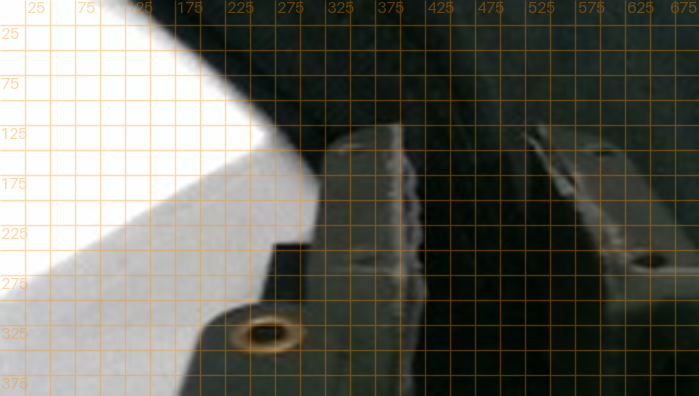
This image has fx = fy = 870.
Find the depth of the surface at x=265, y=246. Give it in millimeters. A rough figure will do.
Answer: I'd say 99 millimeters.
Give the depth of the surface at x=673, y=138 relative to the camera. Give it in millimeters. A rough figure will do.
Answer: Roughly 119 millimeters from the viewpoint.
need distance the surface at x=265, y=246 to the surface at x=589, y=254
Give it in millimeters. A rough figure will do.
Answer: Approximately 39 millimeters.
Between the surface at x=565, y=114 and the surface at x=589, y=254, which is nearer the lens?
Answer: Closer: the surface at x=589, y=254
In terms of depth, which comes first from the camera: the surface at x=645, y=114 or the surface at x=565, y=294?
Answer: The surface at x=565, y=294.
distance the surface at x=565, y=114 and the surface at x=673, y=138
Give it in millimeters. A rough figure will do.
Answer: Best guess: 19 millimeters.
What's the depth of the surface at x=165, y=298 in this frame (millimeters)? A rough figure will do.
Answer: Depth: 103 millimeters.
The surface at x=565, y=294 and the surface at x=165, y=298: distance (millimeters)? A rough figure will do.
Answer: About 47 millimeters, straight-line.
